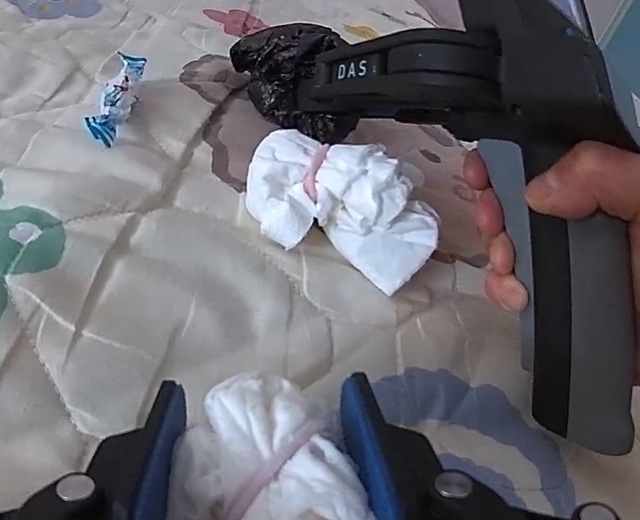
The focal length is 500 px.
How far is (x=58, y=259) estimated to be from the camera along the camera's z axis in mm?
150

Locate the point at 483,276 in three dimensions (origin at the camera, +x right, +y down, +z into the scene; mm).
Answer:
(88, 8, 259)

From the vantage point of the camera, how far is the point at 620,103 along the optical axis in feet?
0.393

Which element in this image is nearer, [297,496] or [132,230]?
[297,496]

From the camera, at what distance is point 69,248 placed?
15.5 centimetres

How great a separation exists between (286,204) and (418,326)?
73mm

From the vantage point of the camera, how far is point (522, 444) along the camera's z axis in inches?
6.84

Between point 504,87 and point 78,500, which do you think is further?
point 504,87

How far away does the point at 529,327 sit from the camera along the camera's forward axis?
17.4cm

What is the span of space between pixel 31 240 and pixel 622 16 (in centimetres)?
186.8

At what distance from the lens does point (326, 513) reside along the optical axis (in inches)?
3.31

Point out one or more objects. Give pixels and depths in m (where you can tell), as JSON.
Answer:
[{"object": "blue-and-white candy wrapper", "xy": [116, 101], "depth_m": 0.213}, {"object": "pink band", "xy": [267, 474]}, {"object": "black bag", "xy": [274, 61], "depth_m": 0.250}]

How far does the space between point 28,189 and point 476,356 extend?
0.195 m

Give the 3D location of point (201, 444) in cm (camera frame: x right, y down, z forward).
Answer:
(-2.4, 3.9, 9.7)

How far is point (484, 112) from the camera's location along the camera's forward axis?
0.488ft

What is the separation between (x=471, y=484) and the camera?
78 millimetres

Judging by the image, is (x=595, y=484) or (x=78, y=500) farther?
(x=595, y=484)

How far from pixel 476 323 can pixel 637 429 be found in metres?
0.117
